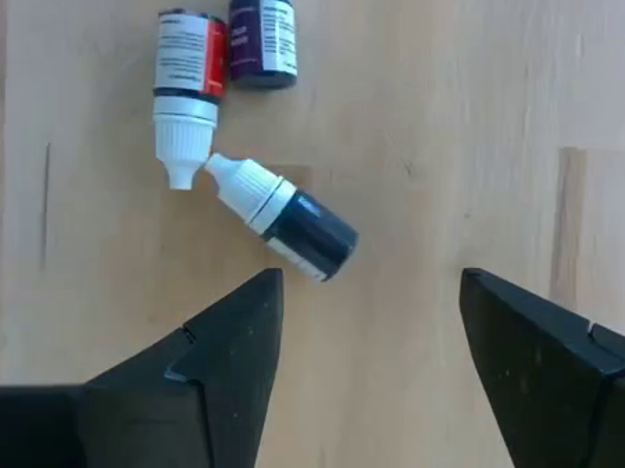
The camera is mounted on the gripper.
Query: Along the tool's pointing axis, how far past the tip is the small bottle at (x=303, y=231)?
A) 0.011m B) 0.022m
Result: B) 0.022m
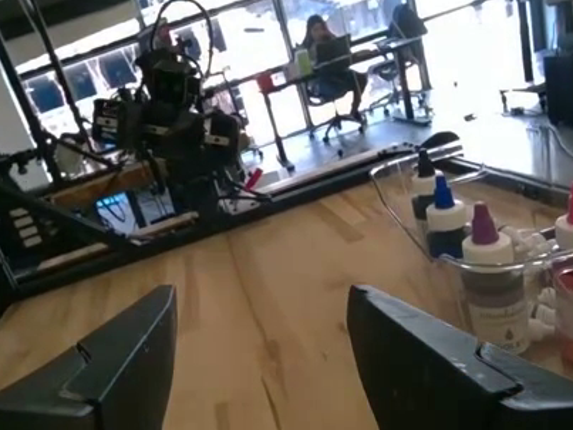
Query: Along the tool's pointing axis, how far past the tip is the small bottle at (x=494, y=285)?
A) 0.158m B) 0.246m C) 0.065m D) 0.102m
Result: A) 0.158m
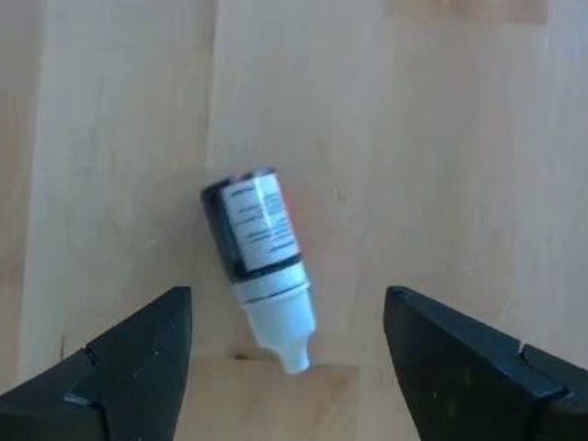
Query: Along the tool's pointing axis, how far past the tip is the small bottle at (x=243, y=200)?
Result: 0.006m
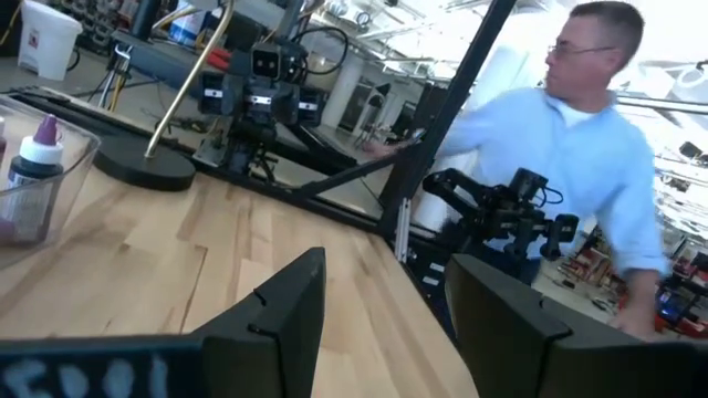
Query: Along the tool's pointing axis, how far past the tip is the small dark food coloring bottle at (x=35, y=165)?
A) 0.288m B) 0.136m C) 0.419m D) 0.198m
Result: D) 0.198m
